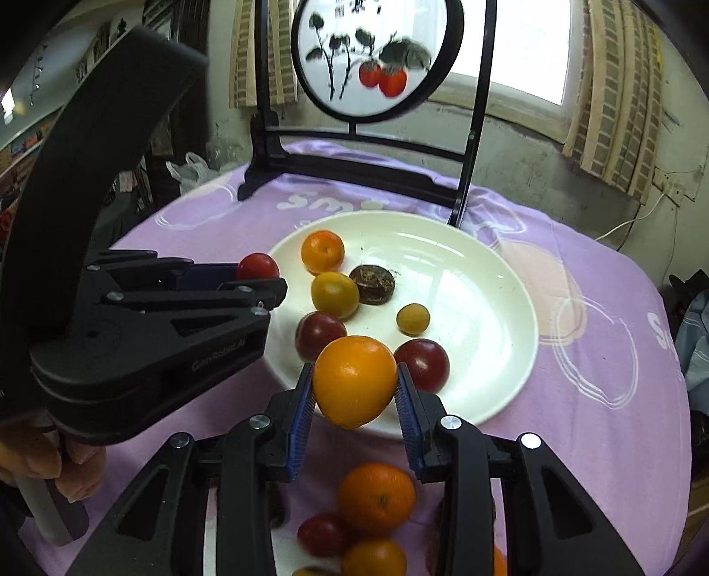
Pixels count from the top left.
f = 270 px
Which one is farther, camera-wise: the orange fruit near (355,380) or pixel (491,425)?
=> pixel (491,425)
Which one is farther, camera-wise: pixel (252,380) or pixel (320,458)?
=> pixel (252,380)
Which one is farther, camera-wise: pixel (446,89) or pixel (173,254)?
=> pixel (446,89)
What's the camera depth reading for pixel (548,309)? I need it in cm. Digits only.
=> 24.8
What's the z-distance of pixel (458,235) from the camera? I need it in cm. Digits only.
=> 29.4
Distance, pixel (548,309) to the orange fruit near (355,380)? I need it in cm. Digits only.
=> 26.1
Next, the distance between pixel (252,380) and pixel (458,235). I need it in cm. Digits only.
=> 26.2
